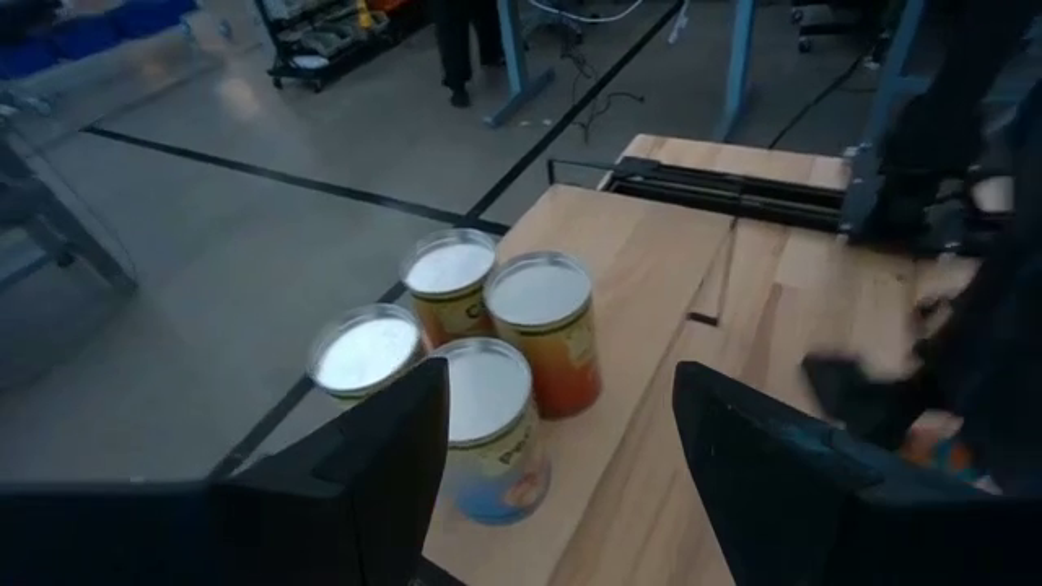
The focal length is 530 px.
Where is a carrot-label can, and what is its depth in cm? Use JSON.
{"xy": [446, 267], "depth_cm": 35.7}
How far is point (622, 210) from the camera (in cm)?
53.5
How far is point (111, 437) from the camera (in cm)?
170.1
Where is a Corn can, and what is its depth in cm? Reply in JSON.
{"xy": [367, 349], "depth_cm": 31.4}
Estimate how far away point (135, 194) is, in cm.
294.4
